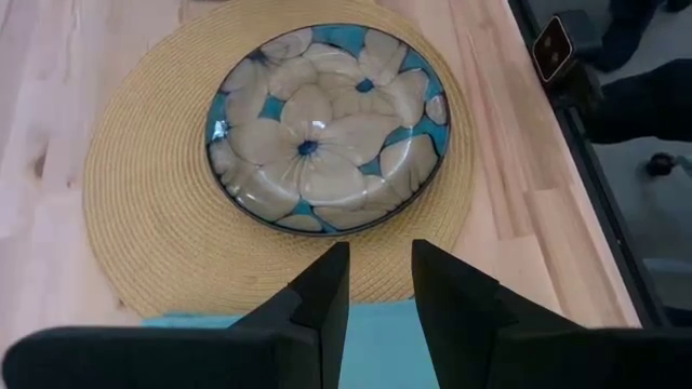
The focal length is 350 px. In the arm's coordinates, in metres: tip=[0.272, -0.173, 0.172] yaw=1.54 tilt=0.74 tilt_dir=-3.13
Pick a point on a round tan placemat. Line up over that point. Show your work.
Round tan placemat: at (190, 258)
Going straight down, the gripper lands at: (372, 307)
Error right in the image ≈ -0.153 m
Error up in the image ≈ 0.042 m
Image right, in the arm's axes = (cos(yaw), sin(yaw)) = (cos(1.54), sin(1.54)) = (0.031, 1.000)
Image up, in the arm's axes = (-sin(yaw), cos(yaw)) = (-1.000, 0.031)
Move = error right × image right + error up × image up = -0.153 × (0.031, 1.000) + 0.042 × (-1.000, 0.031) = (-0.047, -0.152) m
Goal = tip + move = (0.272, -0.173) + (-0.047, -0.152) = (0.225, -0.325) m
Distance to move = √((-0.047)² + (-0.152)²) = 0.159 m
Lined up before the move (within 0.02 m)? 0.159 ≥ 0.02, so no
